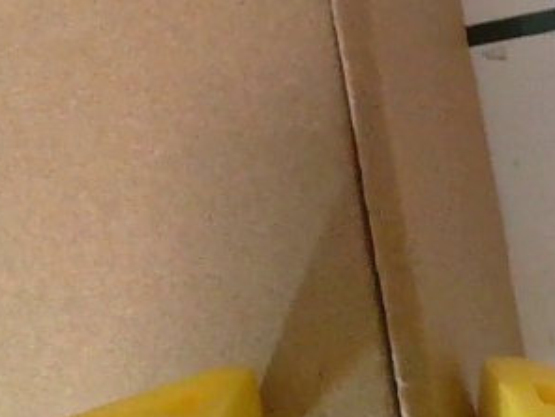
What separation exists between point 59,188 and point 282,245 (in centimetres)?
3.7

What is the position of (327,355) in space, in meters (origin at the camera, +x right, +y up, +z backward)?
(0.006, -0.017, -0.089)

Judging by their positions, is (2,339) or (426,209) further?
(2,339)

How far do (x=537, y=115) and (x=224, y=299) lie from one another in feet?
0.21

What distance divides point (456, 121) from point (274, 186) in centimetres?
3.5

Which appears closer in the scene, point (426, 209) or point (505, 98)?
point (426, 209)

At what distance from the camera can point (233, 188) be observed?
95 mm

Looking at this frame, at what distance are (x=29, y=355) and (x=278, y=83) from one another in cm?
5.6

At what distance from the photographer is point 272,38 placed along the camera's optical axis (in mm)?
92

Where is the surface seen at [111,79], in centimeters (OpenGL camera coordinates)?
(-2.3, 1.8, -10.5)

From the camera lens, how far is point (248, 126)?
3.70 inches

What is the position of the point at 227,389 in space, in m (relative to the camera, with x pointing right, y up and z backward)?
(-0.005, -0.020, -0.085)

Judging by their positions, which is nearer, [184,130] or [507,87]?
[184,130]

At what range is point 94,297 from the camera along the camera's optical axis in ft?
0.35

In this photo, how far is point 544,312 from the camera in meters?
0.13

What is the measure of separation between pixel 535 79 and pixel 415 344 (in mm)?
61

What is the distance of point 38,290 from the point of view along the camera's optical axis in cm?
11.2

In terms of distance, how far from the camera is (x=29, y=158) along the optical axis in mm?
113

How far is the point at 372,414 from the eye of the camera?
8.6 centimetres

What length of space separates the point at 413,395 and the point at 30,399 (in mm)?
60

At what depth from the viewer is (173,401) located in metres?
0.08
